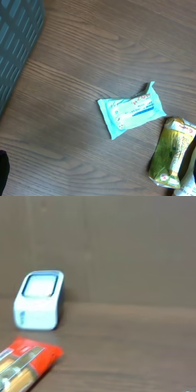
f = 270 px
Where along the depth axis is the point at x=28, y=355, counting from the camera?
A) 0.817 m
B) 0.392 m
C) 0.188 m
B)
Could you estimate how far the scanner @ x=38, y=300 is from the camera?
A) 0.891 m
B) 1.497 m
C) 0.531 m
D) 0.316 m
C)
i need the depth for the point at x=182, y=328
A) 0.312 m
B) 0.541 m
B)
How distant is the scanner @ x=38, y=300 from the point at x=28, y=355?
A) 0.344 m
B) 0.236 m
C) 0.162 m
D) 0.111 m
C)
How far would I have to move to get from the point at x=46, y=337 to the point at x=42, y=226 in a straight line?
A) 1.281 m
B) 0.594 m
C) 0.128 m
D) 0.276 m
D)
